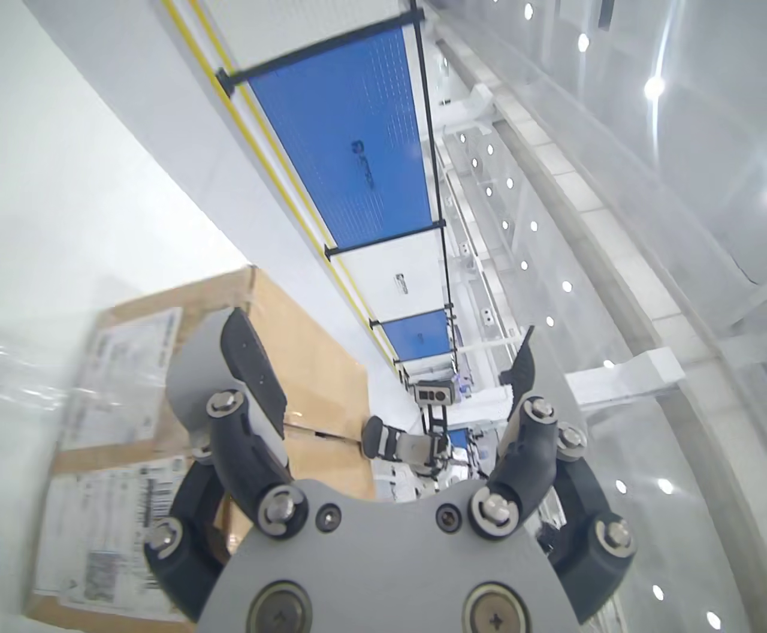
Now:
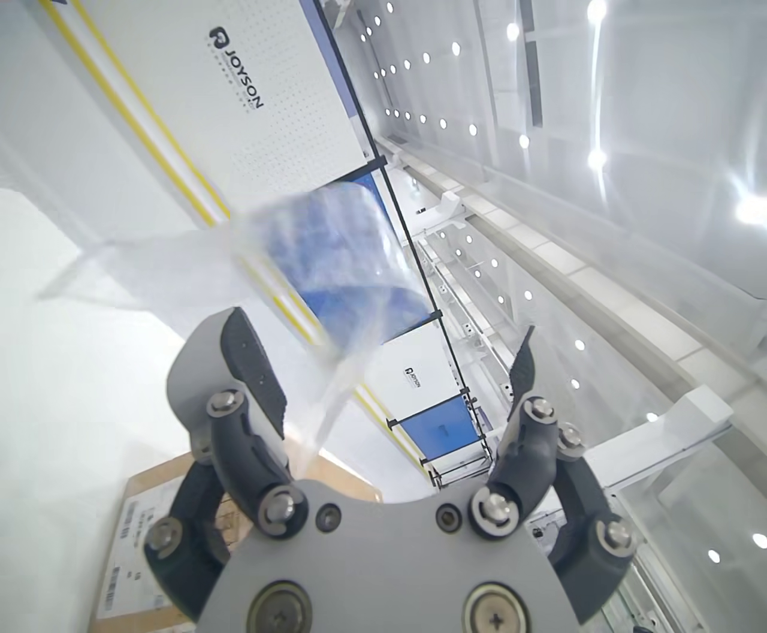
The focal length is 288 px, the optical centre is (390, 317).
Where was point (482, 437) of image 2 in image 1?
[453, 351]
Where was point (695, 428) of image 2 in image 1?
[645, 382]
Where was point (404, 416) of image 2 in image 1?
[386, 319]
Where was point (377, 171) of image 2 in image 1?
[411, 32]
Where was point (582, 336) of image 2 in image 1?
[572, 278]
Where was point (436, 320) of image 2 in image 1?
[438, 229]
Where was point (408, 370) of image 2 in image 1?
[399, 276]
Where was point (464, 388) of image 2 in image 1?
[448, 303]
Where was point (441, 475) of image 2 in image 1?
[409, 375]
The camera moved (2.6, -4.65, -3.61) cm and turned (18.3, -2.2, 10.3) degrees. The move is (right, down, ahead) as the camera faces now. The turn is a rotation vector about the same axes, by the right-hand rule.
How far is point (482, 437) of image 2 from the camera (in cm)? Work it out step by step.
Match in image 1: (453, 351)
Lens distortion: small
Corrected for the turn = (453, 351) rotated by (-18.3, 2.2, -10.3) degrees = (485, 437)
Shift in x = 485 − 482 = 3 px, too small to triangulate
Estimated depth ≈ 457.2 cm
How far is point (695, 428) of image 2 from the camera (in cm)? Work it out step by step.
Match in image 1: (645, 382)
Lens distortion: too large to triangulate
Estimated depth ≈ 505.4 cm
